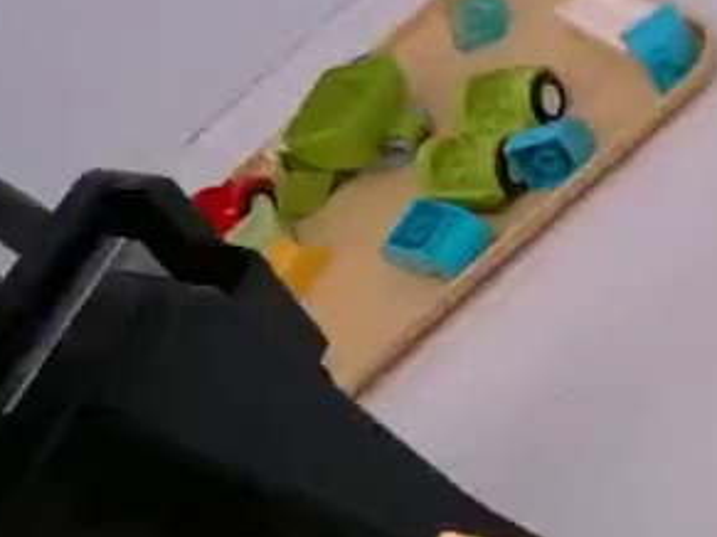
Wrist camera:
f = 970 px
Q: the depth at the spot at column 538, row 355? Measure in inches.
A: 16.5 in, roughly.
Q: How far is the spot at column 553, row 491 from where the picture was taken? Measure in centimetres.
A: Somewhere near 37.0 cm.
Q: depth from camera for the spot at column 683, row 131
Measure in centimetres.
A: Depth: 44.7 cm.
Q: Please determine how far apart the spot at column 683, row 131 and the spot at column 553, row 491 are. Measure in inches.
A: Just about 7.4 in.
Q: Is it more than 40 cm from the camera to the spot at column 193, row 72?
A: Yes.
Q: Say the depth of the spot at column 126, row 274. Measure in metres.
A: Around 0.137 m.
